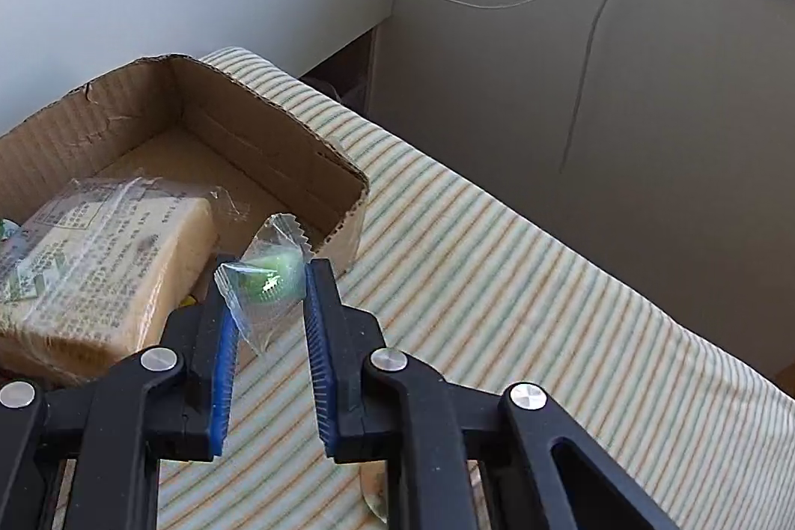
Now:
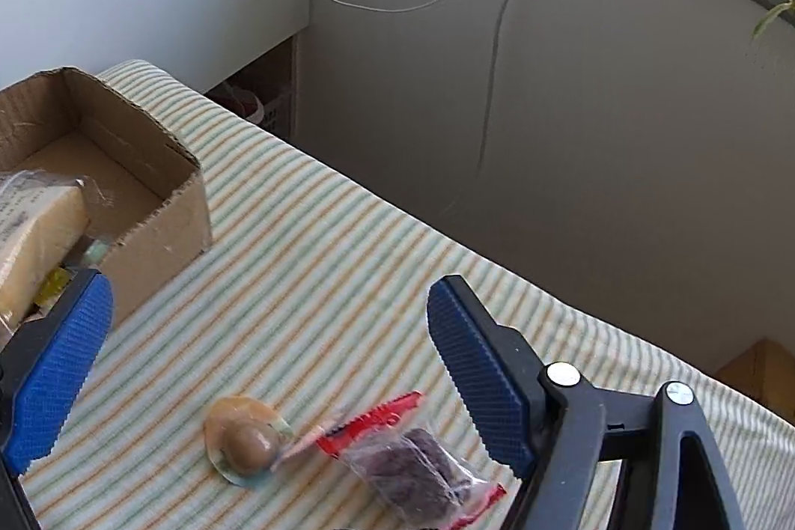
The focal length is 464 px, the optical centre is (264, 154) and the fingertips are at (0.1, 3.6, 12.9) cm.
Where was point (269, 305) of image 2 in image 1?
[423, 330]
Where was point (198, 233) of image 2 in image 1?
[348, 254]
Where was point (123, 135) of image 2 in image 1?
[247, 135]
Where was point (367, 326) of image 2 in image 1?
[520, 350]
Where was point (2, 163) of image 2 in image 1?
[93, 162]
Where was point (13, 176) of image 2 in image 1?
[127, 185]
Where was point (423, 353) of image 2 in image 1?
[570, 376]
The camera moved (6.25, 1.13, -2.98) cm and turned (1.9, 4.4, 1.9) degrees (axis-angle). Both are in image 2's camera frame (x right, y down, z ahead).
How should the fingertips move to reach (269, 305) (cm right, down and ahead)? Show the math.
In image 1: (423, 330)
Lens distortion: too large to triangulate
Depth by eye ≈ 24.0 cm
Right of the camera ≈ 0.2 cm
Down from the camera ≈ 8.1 cm
Offset = (right, down, depth) − fingertips = (0.2, 8.1, 24.0) − (0.1, 3.6, 12.9) = (0.1, 4.5, 11.1) cm
Between the fingers? no
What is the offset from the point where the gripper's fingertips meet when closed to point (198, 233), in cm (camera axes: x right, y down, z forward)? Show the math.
In image 1: (348, 254)
Lens distortion: small
With the camera's turn undone = (348, 254) rotated by (-1.9, -4.4, -1.9) degrees = (316, 267)
Shift in x = 316 − 198 = 118 px
Pixels from centre = 316 − 264 = 52 px
Depth = (focal length × move right − pixels from centre × move ahead) / shift = (464 × 6.25 − 52 × (-2.98)) / 118 = (2900 − (-154.96)) / 118 = 3054.96 / 118 = 25.9 cm
Right of the camera = (x − centre x) × depth / focal length = (198 − 264) × 25.9 / 464 = -3.7 cm
Down from the camera = (y − centre y) × depth / focal length = (233 − 154) × 25.9 / 464 = 4.4 cm
Offset = (right, down, depth) − fingertips = (-3.7, 4.4, 25.9) − (0.1, 3.6, 12.9) = (-3.8, 0.8, 13.0) cm
Between the fingers? no
